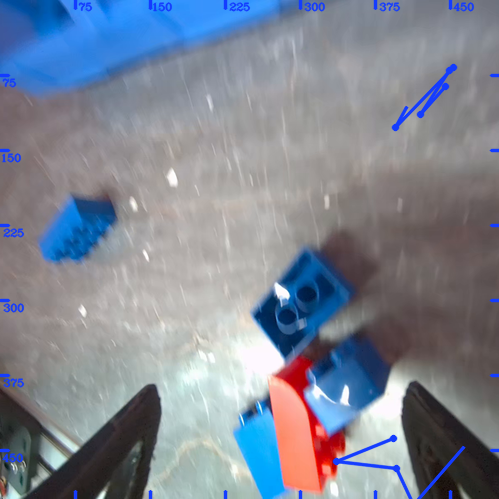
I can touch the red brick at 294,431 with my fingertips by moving 9mm to the right, 46mm down and 18mm forward.
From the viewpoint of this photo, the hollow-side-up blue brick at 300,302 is 141mm away.
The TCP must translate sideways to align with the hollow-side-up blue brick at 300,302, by 13mm to the right.
